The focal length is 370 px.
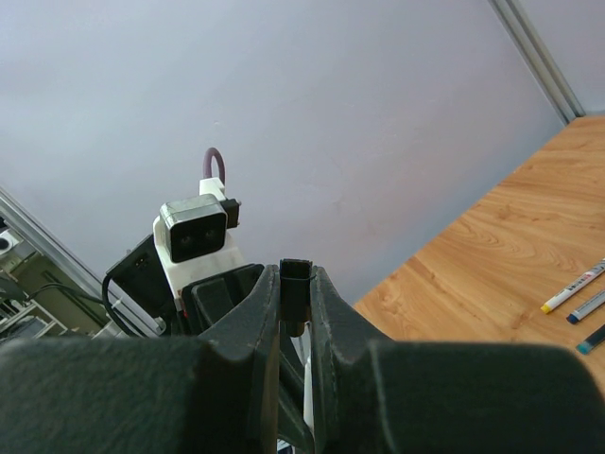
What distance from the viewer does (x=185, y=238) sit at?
25.4 cm

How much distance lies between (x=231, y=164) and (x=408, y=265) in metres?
0.425

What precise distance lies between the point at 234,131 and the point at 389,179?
346 millimetres

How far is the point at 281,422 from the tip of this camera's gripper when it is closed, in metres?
0.114

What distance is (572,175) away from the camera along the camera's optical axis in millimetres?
619

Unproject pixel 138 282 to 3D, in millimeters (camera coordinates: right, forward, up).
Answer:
(-139, 314, -50)

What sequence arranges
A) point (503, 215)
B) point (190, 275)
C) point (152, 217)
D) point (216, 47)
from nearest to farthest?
point (190, 275)
point (503, 215)
point (216, 47)
point (152, 217)

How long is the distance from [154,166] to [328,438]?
2.518ft

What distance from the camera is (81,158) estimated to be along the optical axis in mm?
740

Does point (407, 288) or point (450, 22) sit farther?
point (450, 22)

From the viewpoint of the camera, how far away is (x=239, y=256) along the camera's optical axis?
0.944ft

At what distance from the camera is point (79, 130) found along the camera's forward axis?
0.727 metres

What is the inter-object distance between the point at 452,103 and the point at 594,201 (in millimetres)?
348

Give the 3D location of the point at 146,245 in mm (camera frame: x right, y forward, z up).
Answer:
(-131, 314, -18)

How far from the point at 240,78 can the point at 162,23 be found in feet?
0.579

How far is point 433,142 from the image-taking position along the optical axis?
2.606 feet

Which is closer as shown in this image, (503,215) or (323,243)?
(503,215)

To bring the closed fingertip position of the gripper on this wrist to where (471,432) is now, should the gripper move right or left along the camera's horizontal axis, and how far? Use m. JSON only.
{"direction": "right", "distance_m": 0.020}

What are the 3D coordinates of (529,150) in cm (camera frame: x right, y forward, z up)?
(51.5, 81.6, 16.5)

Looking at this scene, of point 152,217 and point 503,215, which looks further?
point 152,217

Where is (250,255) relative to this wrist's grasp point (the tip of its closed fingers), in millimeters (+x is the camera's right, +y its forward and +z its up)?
(-102, 669, -50)

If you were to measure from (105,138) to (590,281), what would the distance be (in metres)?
0.835

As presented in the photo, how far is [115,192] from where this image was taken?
761mm

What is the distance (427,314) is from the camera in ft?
1.970

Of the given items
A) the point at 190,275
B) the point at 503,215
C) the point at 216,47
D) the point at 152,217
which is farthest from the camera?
the point at 152,217

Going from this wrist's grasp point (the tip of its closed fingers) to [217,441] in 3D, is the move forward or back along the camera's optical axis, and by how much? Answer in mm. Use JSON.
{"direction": "back", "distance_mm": 105}

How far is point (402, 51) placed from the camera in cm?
74.6
